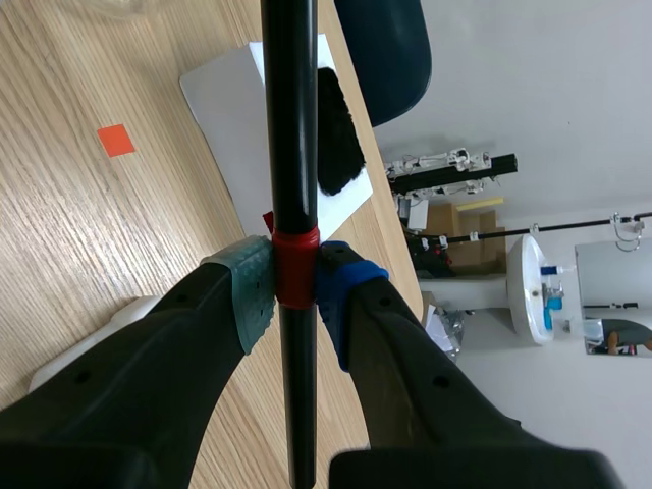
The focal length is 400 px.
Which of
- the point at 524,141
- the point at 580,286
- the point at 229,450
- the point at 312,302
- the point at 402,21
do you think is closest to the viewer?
the point at 312,302

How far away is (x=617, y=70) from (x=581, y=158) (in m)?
0.547

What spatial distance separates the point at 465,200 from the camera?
94.51 inches

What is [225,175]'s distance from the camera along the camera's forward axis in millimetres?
340

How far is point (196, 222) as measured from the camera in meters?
0.316

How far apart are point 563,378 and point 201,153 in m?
2.455

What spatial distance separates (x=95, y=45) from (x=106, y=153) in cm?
7.2

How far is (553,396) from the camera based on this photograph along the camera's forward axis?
2.185m

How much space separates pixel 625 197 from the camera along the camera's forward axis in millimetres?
2164

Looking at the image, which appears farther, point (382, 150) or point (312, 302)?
point (382, 150)

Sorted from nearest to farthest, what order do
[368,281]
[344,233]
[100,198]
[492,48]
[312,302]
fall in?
1. [368,281]
2. [312,302]
3. [100,198]
4. [344,233]
5. [492,48]

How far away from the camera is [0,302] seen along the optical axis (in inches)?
8.13

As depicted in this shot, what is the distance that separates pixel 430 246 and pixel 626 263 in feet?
3.691

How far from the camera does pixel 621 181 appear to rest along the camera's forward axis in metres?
2.056

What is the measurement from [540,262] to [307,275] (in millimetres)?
2469

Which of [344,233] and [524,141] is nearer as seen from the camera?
[344,233]

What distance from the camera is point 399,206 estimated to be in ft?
7.541

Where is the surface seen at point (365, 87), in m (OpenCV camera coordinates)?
(0.053, -0.251, 0.642)

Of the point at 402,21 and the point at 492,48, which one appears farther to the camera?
the point at 492,48

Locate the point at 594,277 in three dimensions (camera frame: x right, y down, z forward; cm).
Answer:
(151.2, 20.4, 227.3)

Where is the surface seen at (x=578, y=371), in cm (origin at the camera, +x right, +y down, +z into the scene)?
(134.3, 70.6, 215.1)

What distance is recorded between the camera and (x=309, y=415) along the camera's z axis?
141mm

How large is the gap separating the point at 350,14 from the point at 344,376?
1.717ft
